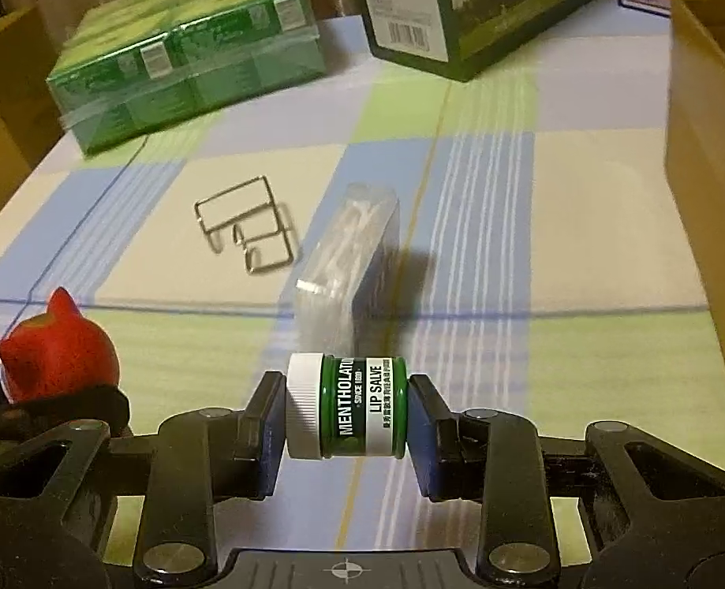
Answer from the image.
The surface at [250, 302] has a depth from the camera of 359 mm.
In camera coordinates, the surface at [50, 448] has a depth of 82 mm.
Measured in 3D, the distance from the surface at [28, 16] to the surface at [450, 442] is 1315 mm.
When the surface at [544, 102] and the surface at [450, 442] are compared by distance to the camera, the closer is the surface at [450, 442].
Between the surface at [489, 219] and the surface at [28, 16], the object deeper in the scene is the surface at [28, 16].
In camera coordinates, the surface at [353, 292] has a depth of 283 mm.
